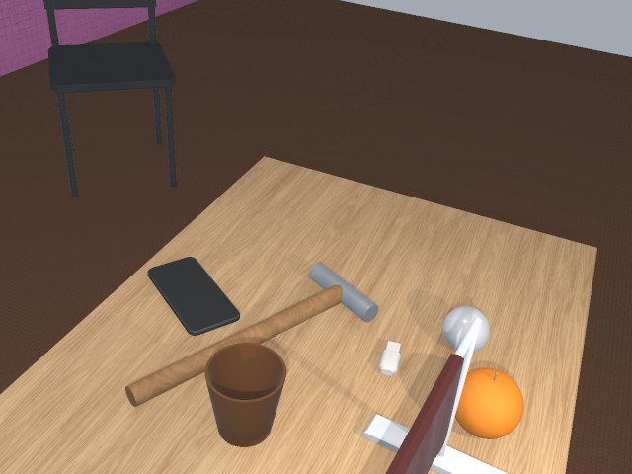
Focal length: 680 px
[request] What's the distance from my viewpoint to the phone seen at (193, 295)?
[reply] roughly 89.0 centimetres
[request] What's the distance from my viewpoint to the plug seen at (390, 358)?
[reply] roughly 81.4 centimetres
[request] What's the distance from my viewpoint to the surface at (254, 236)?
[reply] roughly 102.6 centimetres
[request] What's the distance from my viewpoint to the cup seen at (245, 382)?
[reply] roughly 73.9 centimetres
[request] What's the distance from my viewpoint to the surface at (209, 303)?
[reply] roughly 88.0 centimetres
